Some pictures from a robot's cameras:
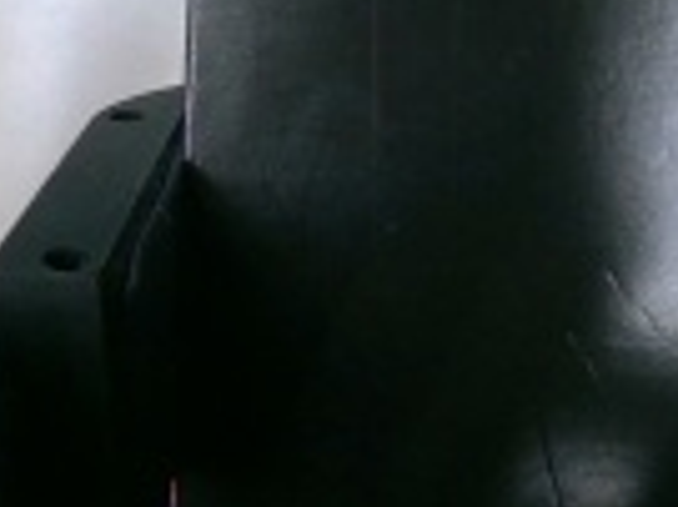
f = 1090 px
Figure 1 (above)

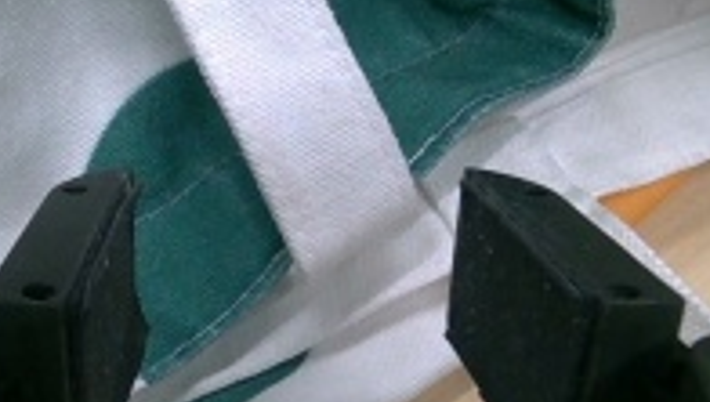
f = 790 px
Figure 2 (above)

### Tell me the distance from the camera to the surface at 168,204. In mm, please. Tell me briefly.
Around 136 millimeters.

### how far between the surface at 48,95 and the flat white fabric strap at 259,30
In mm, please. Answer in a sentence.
The distance is about 36 millimeters.

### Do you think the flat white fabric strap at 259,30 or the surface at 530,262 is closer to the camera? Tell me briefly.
The surface at 530,262, I think.

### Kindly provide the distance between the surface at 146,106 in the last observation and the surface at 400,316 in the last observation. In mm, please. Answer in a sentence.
My estimate is 58 millimeters.

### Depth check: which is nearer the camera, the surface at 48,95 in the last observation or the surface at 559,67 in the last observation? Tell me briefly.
Should be the surface at 48,95 in the last observation.

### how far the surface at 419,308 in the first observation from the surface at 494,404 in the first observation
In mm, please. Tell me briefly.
About 10 millimeters.

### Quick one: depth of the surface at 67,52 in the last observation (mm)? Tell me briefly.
Depth: 124 millimeters.

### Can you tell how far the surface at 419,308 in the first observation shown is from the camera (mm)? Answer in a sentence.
It's roughly 90 millimeters from the lens.

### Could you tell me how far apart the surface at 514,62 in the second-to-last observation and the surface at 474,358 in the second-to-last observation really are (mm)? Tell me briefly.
Straight line: 24 millimeters.

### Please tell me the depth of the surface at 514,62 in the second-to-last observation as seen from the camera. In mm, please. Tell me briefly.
87 millimeters.

